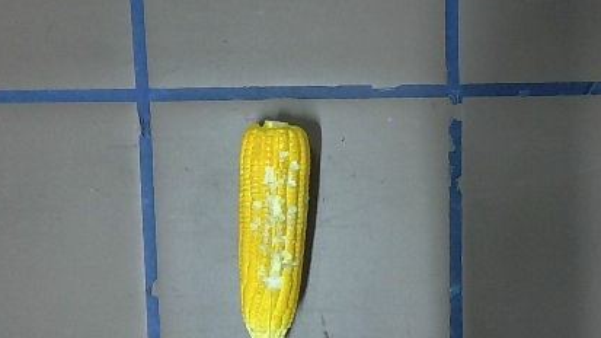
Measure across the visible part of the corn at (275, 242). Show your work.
Real size ≈ 4.6 cm
Edges: (240, 241), (304, 243)
Size in pixels = sqrt((304 - 240)^2 + (243 - 241)^2) = 64 px
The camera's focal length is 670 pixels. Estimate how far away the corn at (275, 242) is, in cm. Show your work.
Depth = focal length * real size / size in pixels = 670 * 4.6 / 64 = 48.2 cm
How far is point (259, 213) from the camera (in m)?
0.483
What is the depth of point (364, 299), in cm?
53.4
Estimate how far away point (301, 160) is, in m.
0.491
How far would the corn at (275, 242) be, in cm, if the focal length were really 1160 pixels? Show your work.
Depth = focal length * real size / size in pixels = 1160 * 4.6 / 64 = 83.4 cm
